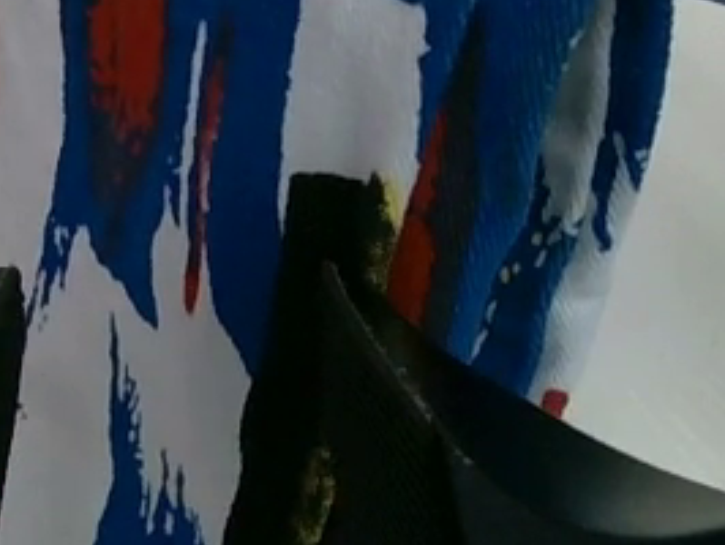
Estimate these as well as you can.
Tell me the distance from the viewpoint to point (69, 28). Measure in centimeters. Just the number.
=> 17.3
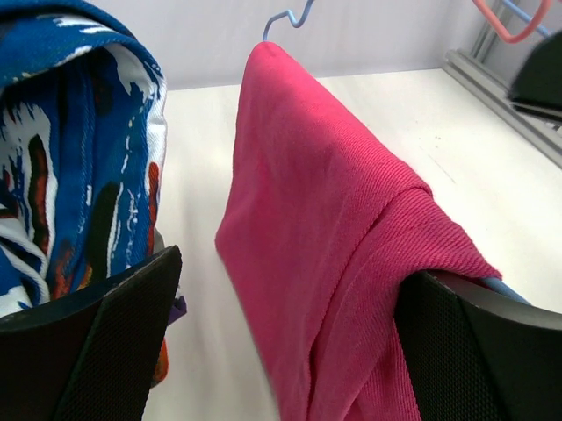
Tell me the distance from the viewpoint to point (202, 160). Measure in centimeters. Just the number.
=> 51.3
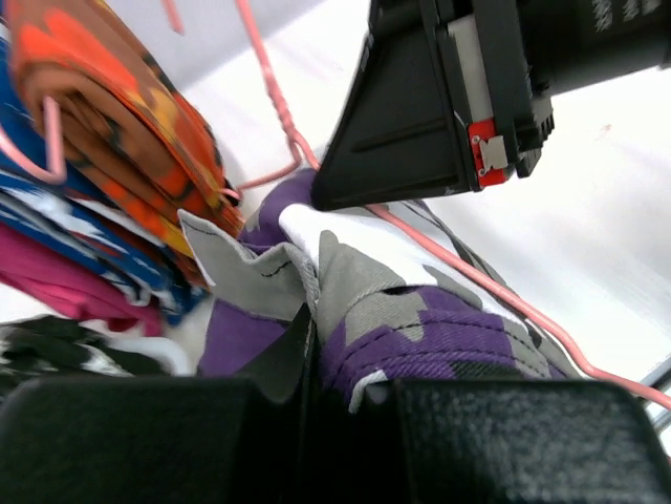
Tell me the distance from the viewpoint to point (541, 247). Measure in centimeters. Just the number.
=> 41.1
